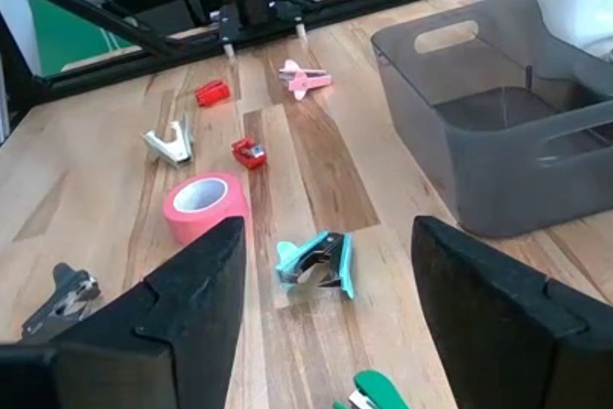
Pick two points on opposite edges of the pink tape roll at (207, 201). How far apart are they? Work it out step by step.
Actual span ≈ 6.0 cm
Edge pixels: (166, 220), (242, 189)
Apparent span = sqrt((242 - 166)^2 + (220 - 189)^2) = 82 px
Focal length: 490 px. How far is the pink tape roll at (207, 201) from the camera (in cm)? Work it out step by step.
Depth = focal length * actual span / apparent span = 490 * 6.0 / 82 = 35.9 cm
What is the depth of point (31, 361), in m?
0.04
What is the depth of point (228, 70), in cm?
66.1
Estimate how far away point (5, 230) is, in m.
0.45
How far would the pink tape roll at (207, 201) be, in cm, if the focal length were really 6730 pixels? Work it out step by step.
Depth = focal length * actual span / apparent span = 6730 * 6.0 / 82 = 492.4 cm
